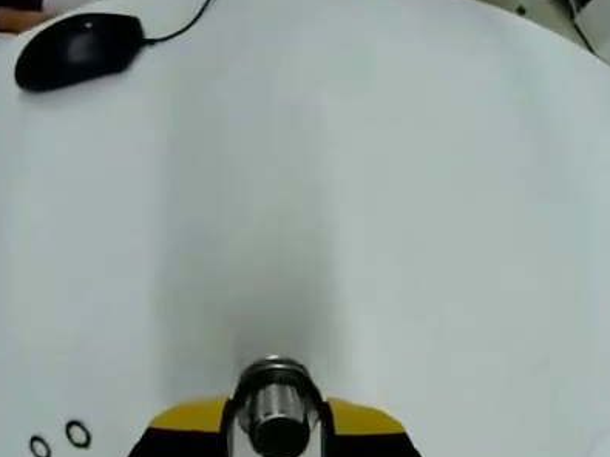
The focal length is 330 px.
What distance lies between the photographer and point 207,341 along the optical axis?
14.7 centimetres

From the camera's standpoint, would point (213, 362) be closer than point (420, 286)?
Yes

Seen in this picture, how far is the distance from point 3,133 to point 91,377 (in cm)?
19.1

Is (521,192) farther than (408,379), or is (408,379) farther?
(521,192)

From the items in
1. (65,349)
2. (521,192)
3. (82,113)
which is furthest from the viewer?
(521,192)

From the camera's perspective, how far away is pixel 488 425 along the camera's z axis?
15.3 cm

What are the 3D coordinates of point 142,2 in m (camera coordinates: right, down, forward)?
(-0.123, -0.191, 0.197)

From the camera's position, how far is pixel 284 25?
20.1cm

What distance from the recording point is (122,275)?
14.9 cm

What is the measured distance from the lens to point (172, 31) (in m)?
0.19

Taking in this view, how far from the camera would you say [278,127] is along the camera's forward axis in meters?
0.18

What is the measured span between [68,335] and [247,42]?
212 millimetres

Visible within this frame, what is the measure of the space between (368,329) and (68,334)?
161mm

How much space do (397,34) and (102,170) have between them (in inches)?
8.89

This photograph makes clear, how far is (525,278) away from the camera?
0.18 m

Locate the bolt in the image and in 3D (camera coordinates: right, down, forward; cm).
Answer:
(277, 405), at (-0.8, 5.7, 9.5)

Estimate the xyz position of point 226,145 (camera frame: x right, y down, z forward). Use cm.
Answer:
(-4.2, -4.6, 17.3)

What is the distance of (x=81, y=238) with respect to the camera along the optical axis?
150 millimetres
